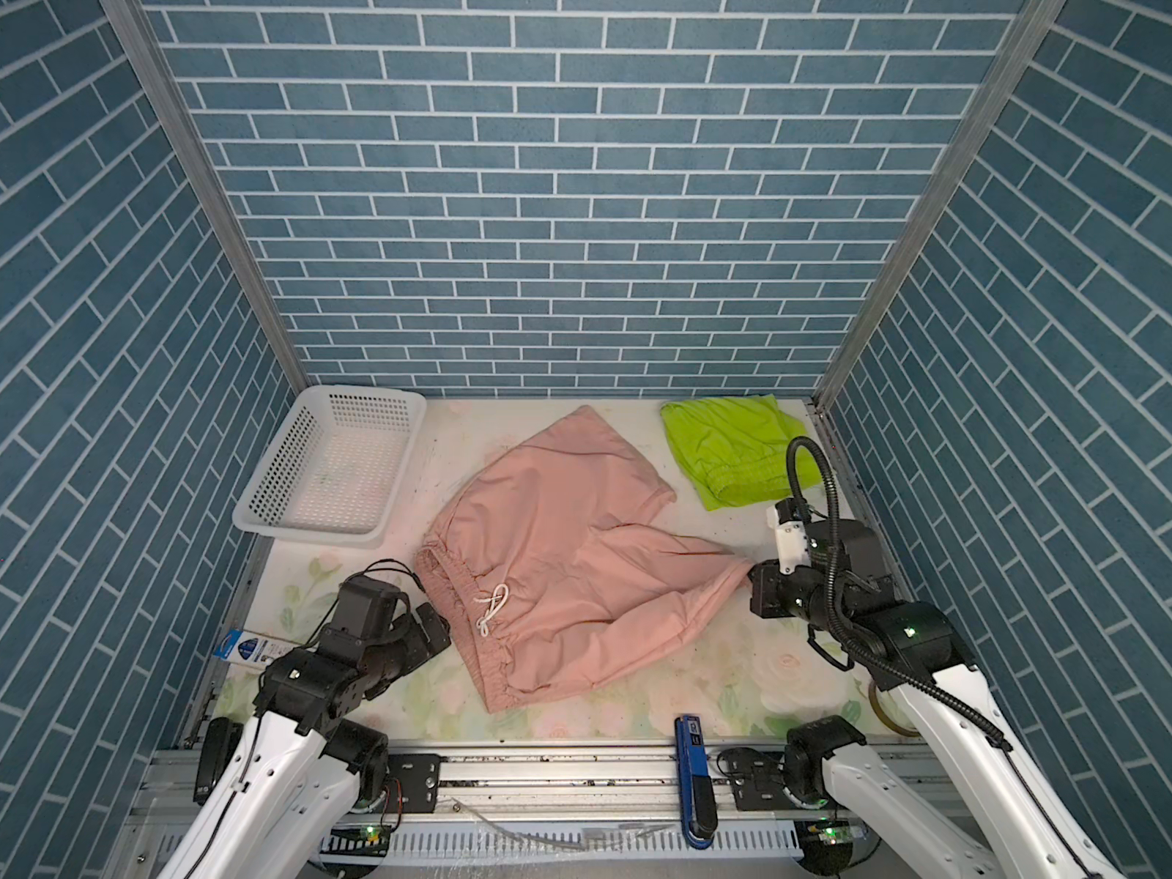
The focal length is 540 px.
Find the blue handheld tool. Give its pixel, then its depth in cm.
(689, 732), 76.5 cm
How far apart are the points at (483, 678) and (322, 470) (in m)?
0.564
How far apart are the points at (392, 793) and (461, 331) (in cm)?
82.7
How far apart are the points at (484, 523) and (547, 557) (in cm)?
13.5
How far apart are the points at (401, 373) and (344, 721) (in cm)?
76.6
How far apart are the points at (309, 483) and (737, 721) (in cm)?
88.7
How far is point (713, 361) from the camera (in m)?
1.208
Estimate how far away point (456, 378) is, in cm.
125.0
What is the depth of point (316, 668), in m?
0.533
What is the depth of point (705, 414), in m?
1.155
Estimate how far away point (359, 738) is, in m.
0.668
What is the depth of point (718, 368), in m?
1.223
